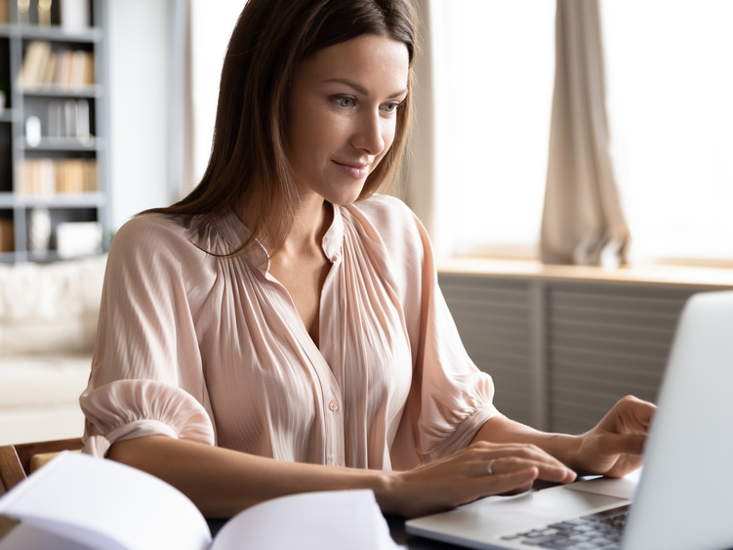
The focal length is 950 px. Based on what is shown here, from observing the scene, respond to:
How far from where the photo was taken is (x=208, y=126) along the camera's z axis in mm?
6395

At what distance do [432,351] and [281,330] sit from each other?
0.24 m

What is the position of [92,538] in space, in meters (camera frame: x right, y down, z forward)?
(-0.18, 0.18, 0.64)

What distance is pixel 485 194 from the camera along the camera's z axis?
14.6 ft

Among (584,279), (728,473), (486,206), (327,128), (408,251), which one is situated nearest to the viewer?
(728,473)

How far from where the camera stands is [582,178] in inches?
144

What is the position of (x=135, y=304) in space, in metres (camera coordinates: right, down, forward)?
(-0.28, 0.04, 1.16)

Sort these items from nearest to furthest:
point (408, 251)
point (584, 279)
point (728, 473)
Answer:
point (728, 473) → point (408, 251) → point (584, 279)

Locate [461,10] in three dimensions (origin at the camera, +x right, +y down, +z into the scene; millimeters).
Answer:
(445, -1242, 4463)

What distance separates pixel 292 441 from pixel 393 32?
0.56m

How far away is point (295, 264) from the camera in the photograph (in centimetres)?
139

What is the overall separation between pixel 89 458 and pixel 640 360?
2.67m

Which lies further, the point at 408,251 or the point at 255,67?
the point at 408,251

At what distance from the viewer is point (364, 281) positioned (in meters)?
1.41

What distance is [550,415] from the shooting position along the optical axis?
355 cm

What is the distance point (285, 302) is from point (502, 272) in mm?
2502

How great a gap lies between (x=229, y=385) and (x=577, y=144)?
2.68 meters

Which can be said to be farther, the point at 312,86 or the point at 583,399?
the point at 583,399

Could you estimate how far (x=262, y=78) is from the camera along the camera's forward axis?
48.7 inches

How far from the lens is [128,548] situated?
0.64 metres

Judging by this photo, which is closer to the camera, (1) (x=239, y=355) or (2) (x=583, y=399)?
(1) (x=239, y=355)

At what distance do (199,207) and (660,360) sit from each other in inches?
84.1

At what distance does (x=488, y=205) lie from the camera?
4445 millimetres
